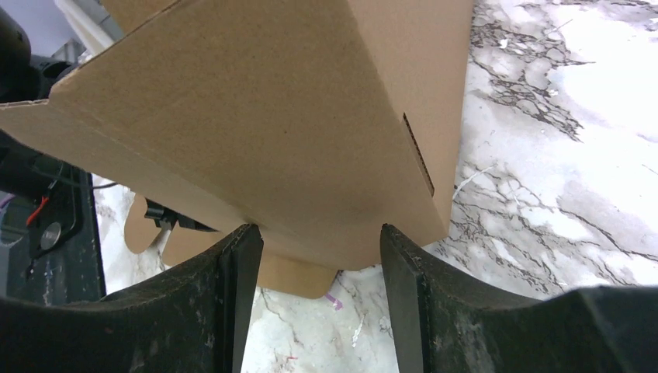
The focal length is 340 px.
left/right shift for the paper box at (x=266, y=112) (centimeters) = left: 1.3
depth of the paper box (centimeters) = 9.4
